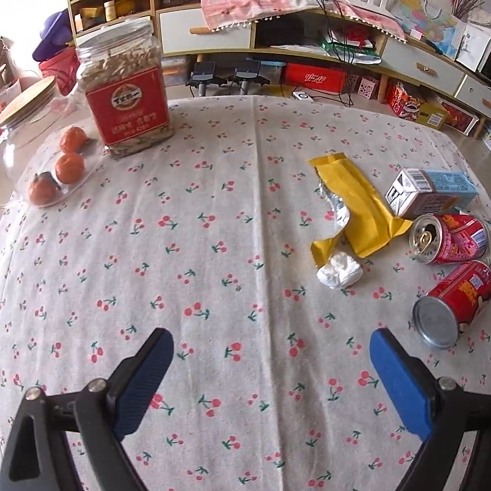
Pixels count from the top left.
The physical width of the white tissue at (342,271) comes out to 26 millimeters.
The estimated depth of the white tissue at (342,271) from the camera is 188 millimeters.
